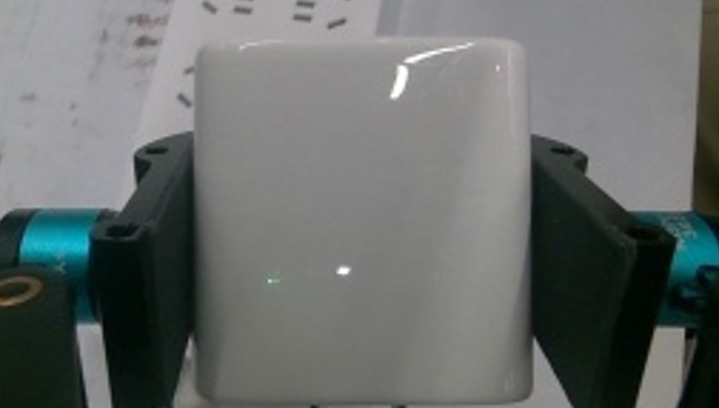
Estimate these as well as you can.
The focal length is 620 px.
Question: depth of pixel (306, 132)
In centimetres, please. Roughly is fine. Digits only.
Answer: 9

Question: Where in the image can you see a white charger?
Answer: (358, 218)

